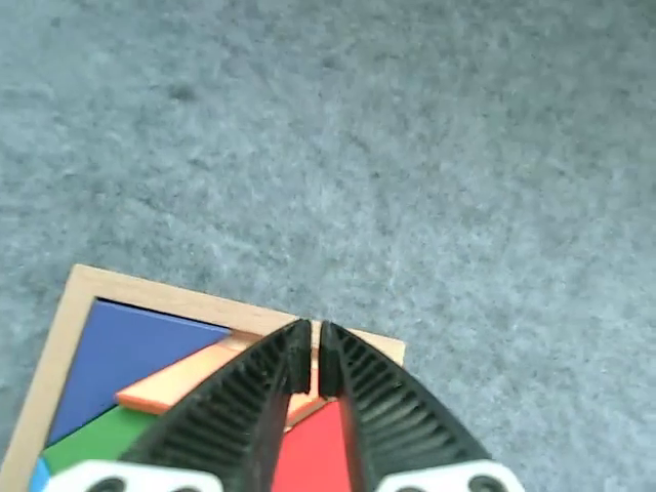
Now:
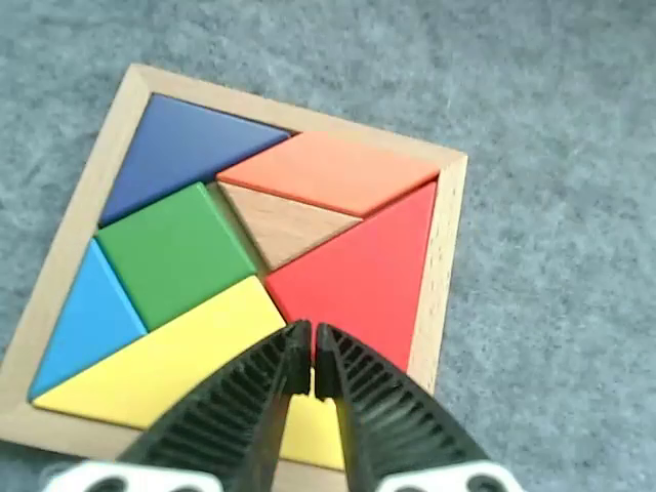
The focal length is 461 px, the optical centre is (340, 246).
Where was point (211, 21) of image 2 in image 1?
[158, 197]
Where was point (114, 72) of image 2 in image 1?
[62, 262]
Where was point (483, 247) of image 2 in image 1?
hidden
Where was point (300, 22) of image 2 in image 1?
[249, 193]
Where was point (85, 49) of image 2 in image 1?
[33, 239]
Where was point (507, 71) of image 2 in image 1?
[456, 234]
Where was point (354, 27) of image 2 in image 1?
[303, 195]
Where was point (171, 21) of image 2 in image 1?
[118, 200]
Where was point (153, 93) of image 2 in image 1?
[96, 298]
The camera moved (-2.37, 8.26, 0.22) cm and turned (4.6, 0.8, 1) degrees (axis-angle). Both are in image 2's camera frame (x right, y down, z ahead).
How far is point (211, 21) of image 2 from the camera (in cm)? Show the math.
Match in image 1: (158, 197)
Lens distortion: small
With the camera's turn undone = (158, 197) rotated by (-4.6, -0.8, -1) degrees = (151, 237)
Shift in y = 237 − 21 = 216 px
Pixels from centre = 237 − 246 = -9 px
Depth = (focal length × move down − pixels from centre × move ahead) ÷ shift = (461 × 8.26 − (-9) × 0.22) ÷ 216 = (3807.86 − (-1.98)) ÷ 216 = 3809.84 ÷ 216 = 17.6 cm
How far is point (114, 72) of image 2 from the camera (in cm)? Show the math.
Match in image 1: (62, 262)
Lens distortion: small
With the camera's turn undone = (62, 262) rotated by (-4.6, -0.8, -1) degrees = (52, 305)
Shift in y = 305 − 72 = 233 px
Pixels from centre = 305 − 246 = 59 px
Depth = (focal length × move down − pixels from centre × move ahead) ÷ shift = (461 × 8.26 − 59 × 0.22) ÷ 233 = (3807.86 − 12.98) ÷ 233 = 3794.88 ÷ 233 = 16.3 cm
